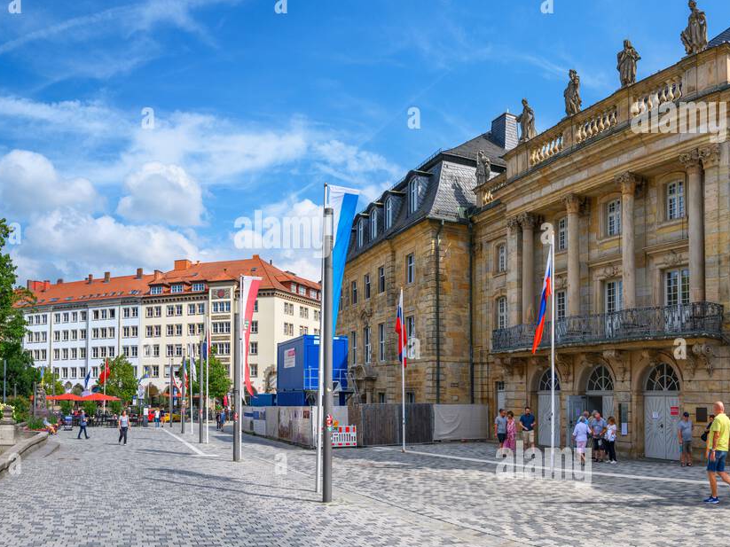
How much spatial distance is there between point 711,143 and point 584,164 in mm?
5803

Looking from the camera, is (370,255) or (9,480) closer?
(9,480)

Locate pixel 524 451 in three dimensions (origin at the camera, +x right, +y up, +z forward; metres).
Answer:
(5.75, -6.48, 29.74)

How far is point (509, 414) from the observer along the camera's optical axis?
28490mm

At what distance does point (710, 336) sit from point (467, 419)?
1520cm

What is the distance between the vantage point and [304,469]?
75.3 ft

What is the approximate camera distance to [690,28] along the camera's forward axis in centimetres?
2735

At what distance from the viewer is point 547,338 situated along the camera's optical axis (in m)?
32.7

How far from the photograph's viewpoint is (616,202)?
103 ft

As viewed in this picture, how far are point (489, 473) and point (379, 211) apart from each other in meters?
30.9

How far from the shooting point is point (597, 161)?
3092 centimetres

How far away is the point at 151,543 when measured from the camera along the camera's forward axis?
33.1 ft

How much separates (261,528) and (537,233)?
2641cm

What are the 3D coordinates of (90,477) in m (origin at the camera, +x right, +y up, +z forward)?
(-6.81, -5.08, 19.26)

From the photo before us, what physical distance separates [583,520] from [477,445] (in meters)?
22.5

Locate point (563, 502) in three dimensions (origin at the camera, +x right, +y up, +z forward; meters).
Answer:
(3.86, -4.48, 16.10)

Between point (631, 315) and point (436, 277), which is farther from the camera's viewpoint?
point (436, 277)

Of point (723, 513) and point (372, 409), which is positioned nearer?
point (723, 513)

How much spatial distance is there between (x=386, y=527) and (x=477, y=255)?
98.4 feet

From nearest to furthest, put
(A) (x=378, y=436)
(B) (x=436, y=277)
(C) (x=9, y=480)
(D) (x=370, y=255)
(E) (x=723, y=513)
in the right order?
(E) (x=723, y=513)
(C) (x=9, y=480)
(A) (x=378, y=436)
(B) (x=436, y=277)
(D) (x=370, y=255)

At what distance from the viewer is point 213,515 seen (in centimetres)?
1302

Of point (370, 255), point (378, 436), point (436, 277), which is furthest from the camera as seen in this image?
point (370, 255)

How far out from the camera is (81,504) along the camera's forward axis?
13.9 m
